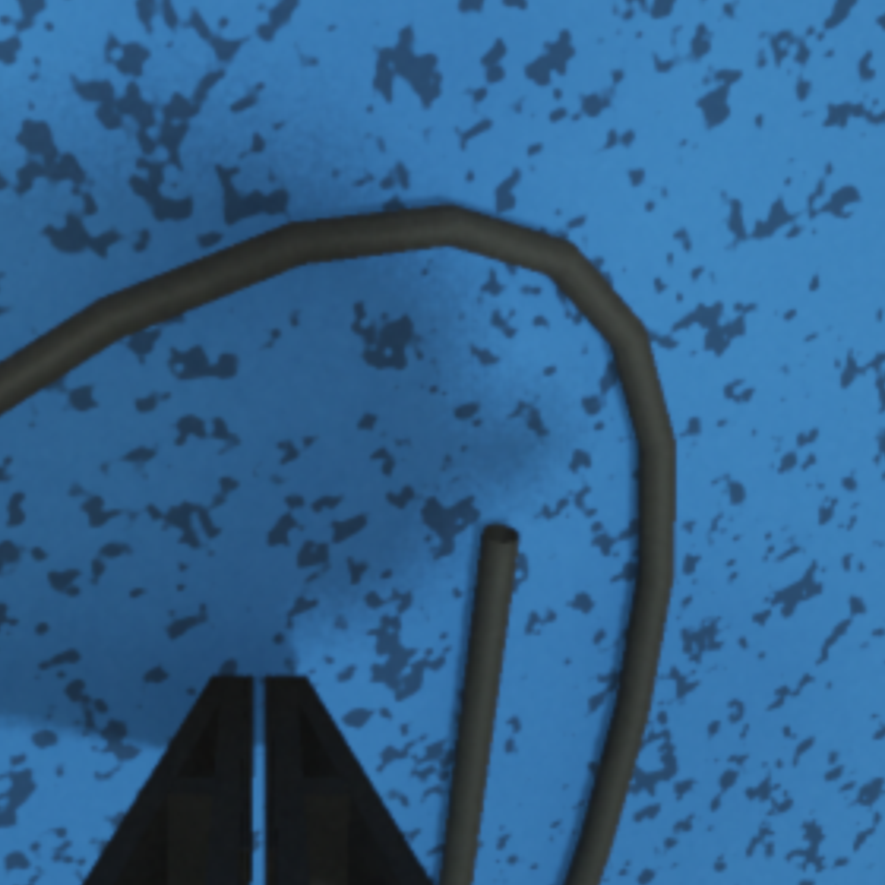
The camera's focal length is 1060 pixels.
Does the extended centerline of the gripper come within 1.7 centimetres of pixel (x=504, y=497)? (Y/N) N
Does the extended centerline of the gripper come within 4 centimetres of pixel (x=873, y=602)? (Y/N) N
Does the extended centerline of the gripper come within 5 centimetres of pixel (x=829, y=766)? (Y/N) N
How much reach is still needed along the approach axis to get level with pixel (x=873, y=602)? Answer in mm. 23 millimetres
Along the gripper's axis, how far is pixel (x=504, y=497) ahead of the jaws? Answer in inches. 0.2 inches
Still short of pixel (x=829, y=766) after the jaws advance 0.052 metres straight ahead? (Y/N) N
